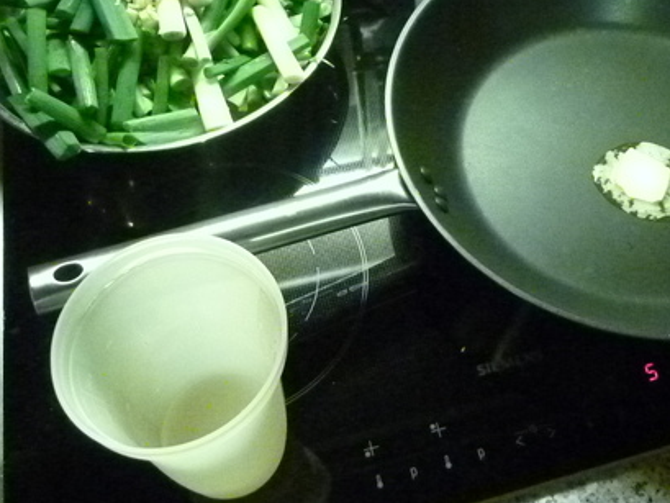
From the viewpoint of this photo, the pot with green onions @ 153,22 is 69 centimetres away.
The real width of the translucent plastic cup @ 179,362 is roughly 12 centimetres.
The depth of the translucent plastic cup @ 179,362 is 58 centimetres.
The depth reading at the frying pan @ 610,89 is 76 centimetres.
